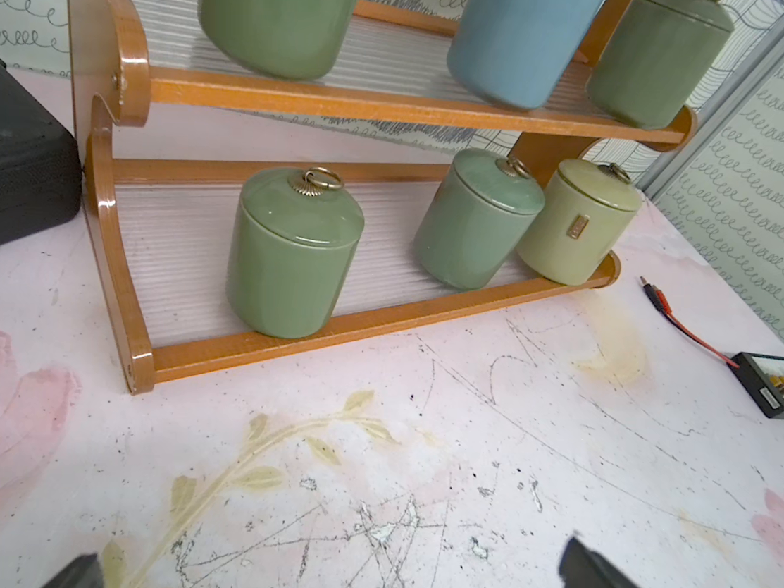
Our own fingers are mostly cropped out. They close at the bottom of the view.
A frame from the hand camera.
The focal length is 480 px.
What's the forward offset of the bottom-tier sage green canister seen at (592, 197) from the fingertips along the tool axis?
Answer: About 346 mm.
